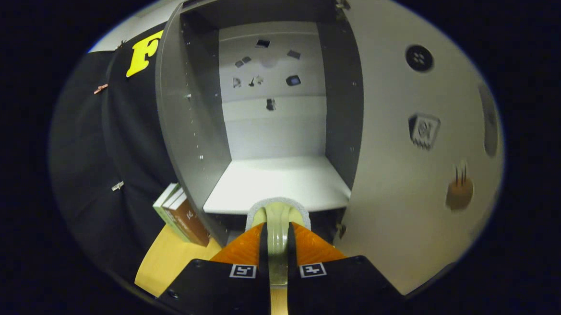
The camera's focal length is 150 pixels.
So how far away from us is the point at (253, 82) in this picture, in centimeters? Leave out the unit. 44.9
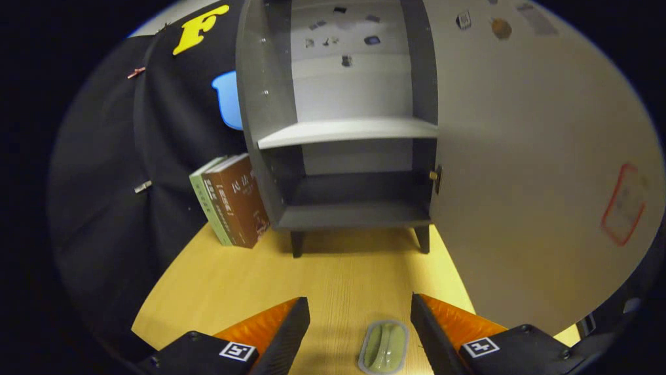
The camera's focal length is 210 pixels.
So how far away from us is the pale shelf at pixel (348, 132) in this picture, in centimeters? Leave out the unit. 37.8
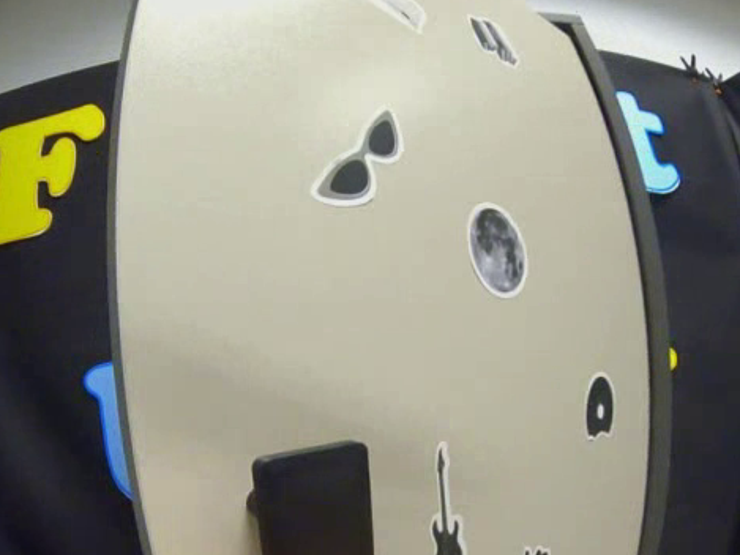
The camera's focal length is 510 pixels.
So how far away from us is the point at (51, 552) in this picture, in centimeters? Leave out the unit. 61.8
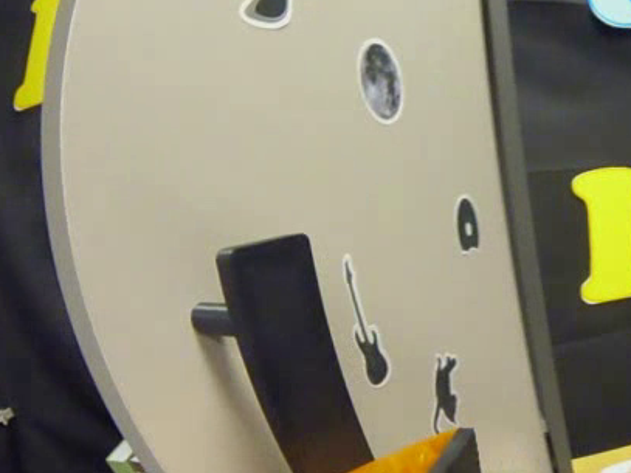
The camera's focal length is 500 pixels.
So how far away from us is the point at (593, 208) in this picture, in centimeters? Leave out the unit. 87.9
